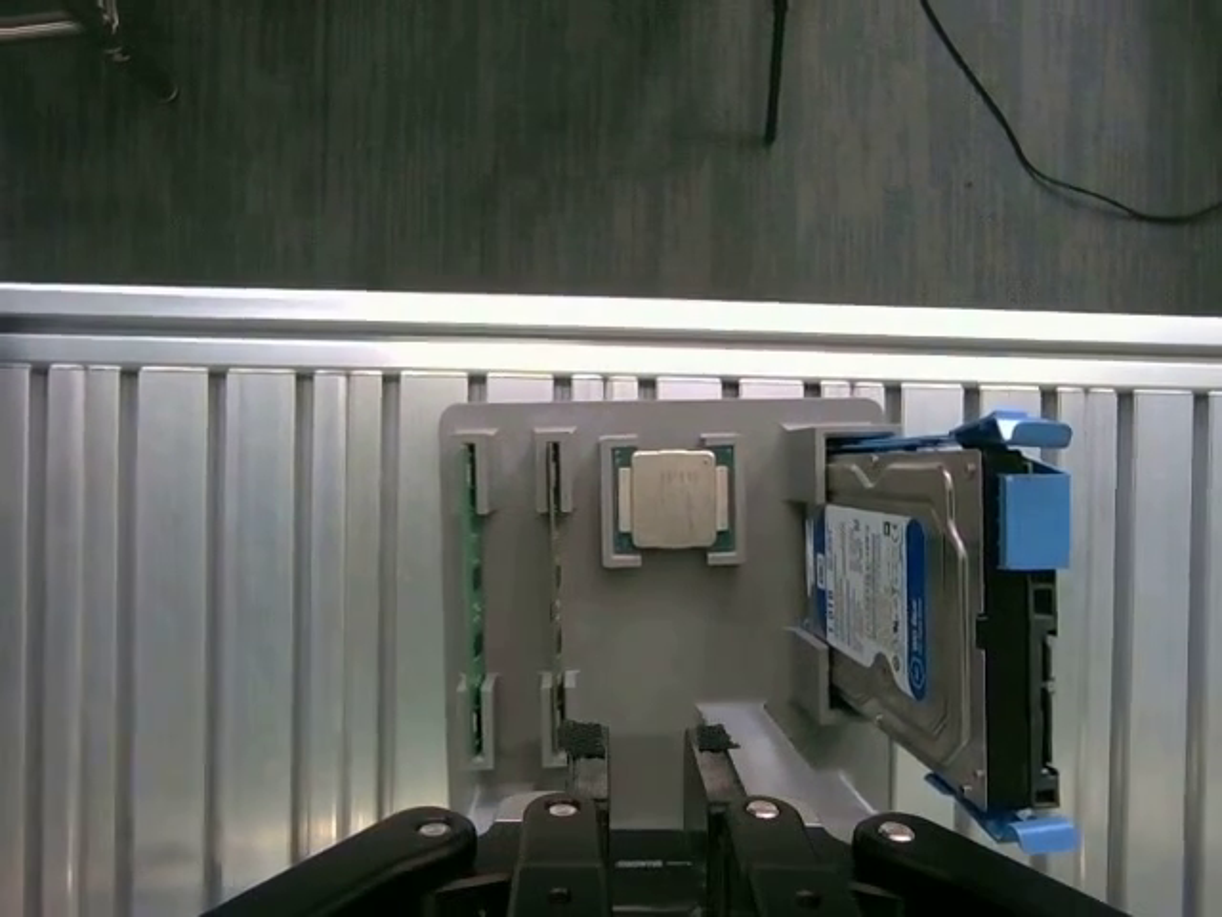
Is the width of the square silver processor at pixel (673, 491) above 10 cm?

No.

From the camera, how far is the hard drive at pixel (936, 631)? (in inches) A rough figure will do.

9 in.

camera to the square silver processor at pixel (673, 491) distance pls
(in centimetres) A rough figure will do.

34 cm.

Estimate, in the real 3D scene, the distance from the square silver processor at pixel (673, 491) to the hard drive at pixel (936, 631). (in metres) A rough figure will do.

0.13 m.

